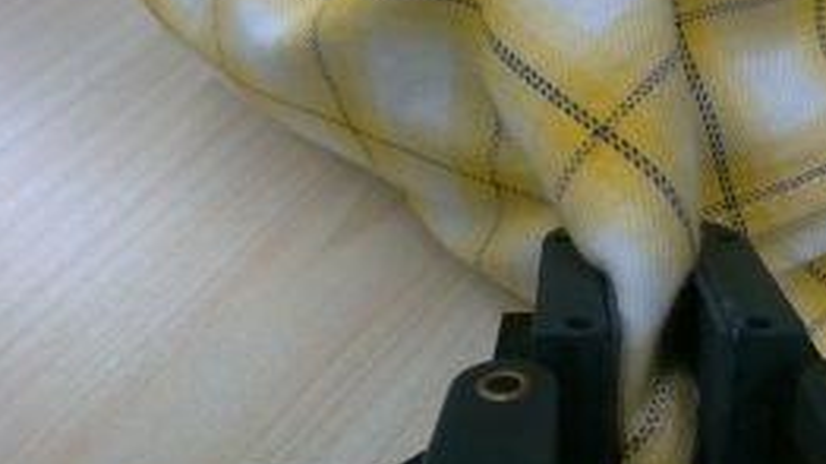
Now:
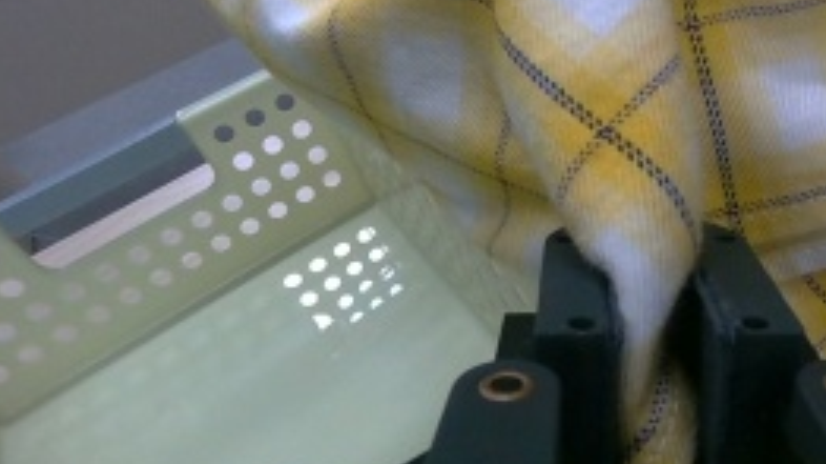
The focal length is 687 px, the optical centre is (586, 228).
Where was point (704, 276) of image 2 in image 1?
on the gripper
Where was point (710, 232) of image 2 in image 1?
moved
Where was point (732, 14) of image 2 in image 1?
moved
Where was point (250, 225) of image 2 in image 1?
out of view
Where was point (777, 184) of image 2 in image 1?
moved
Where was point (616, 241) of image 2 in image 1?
moved
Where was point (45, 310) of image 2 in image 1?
out of view
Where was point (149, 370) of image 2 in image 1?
out of view
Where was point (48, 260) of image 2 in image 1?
out of view
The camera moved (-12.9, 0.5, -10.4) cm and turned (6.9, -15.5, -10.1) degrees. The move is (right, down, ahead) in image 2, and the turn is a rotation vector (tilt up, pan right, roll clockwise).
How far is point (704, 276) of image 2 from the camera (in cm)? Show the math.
Same point in image 1: it moves with the camera, so can't triangulate
Depth by eye: about 9.0 cm
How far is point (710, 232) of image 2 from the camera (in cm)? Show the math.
Same point in image 1: it moved, so can't triangulate
Depth by eye: about 10.3 cm
